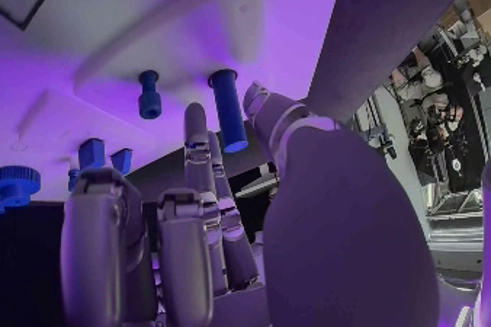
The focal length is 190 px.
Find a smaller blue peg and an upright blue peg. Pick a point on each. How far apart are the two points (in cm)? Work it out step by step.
Smaller blue peg: at (151, 93), depth ≈ 9.1 cm
Upright blue peg: at (227, 109), depth ≈ 11.5 cm
Offset across the image ≈ 3.8 cm
Depth offset = 11.5 − 9.1 = 2.4 cm
Distance = √(offset across the image² + depth offset²) = √(3.8² + 2.4²) = 4.5 cm
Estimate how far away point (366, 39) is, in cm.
15.7
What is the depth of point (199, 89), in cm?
12.8
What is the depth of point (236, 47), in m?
0.10
